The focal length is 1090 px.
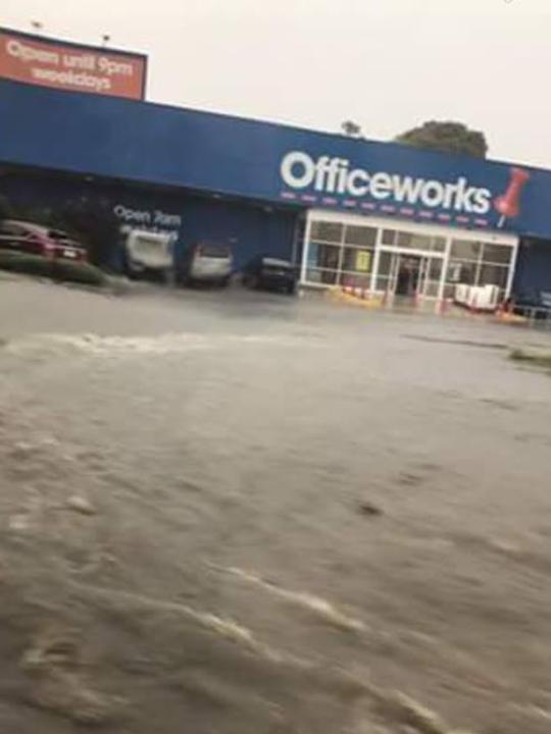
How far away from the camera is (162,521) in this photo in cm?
613

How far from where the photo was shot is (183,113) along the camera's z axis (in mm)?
43938

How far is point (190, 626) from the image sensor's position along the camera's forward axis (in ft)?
14.6

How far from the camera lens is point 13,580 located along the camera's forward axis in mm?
4824

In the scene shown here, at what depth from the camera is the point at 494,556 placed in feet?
19.6

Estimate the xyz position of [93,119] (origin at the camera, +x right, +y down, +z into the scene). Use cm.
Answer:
(-733, -995, 4375)

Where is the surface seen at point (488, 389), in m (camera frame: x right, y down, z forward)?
(2.76, 0.30, 14.09)

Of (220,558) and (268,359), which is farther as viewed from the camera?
(268,359)

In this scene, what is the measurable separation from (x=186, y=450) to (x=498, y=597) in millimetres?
3502

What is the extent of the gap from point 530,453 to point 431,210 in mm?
37881

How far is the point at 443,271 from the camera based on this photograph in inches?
1845

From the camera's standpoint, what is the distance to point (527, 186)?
46625 mm

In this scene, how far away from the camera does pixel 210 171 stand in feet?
144

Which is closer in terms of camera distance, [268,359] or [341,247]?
[268,359]

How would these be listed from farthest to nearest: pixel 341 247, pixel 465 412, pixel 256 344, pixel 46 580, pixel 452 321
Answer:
pixel 341 247
pixel 452 321
pixel 256 344
pixel 465 412
pixel 46 580

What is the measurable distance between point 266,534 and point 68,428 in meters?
3.32

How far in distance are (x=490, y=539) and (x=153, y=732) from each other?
129 inches

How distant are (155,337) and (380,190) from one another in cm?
2977

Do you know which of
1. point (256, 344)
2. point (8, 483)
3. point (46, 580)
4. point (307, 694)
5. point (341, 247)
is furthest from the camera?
point (341, 247)

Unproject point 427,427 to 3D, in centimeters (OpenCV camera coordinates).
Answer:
(144, 58, 1035)

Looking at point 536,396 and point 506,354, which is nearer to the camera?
point 536,396

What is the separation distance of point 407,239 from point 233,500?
41.1 meters

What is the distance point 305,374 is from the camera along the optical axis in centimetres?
1390
